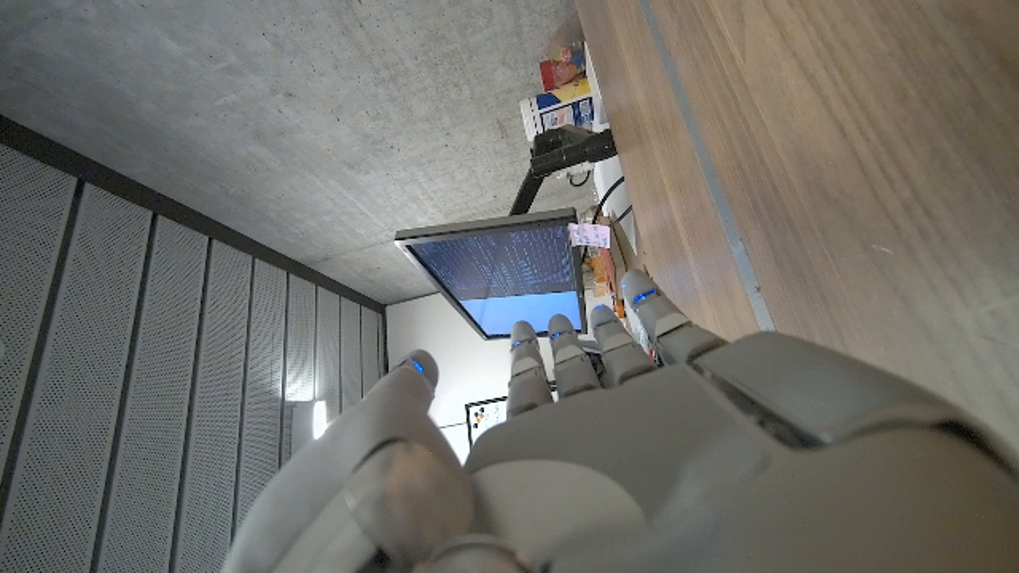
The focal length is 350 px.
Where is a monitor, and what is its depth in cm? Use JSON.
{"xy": [502, 271], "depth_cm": 81.5}
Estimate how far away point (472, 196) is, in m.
1.640
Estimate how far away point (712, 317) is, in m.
0.316
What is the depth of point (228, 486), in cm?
136.8
